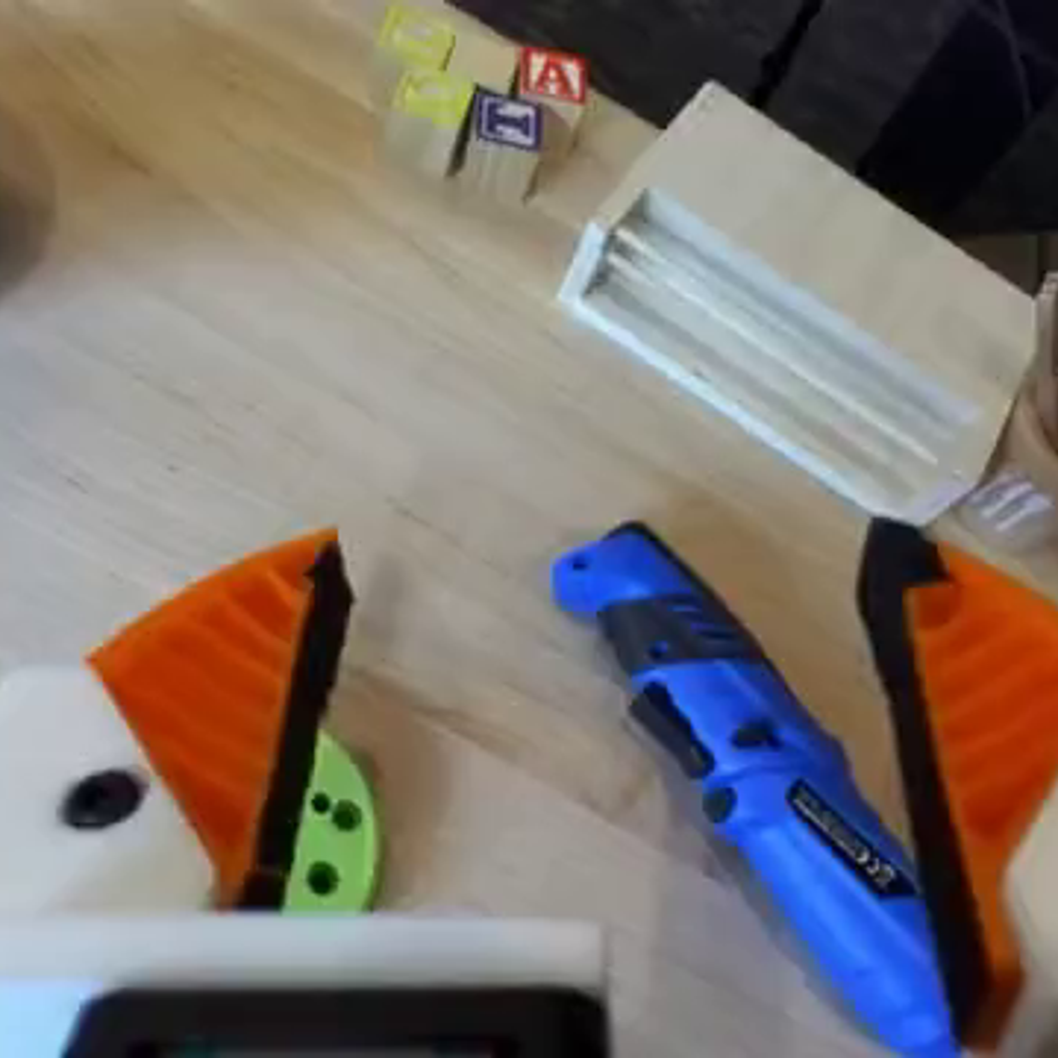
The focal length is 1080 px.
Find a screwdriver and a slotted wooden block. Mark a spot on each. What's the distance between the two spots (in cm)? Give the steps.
Screwdriver: pixel (765, 771), depth ≈ 34.7 cm
Slotted wooden block: pixel (812, 310), depth ≈ 44.3 cm
Offset across the image ≈ 17.1 cm
Depth offset = 44.3 - 34.7 = 9.6 cm
Straight-line distance = √(offset across the image² + depth offset²) = √(17.1² + 9.6²) = 19.6 cm
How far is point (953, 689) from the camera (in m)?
0.14
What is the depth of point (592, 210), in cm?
50.1
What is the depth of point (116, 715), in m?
0.13
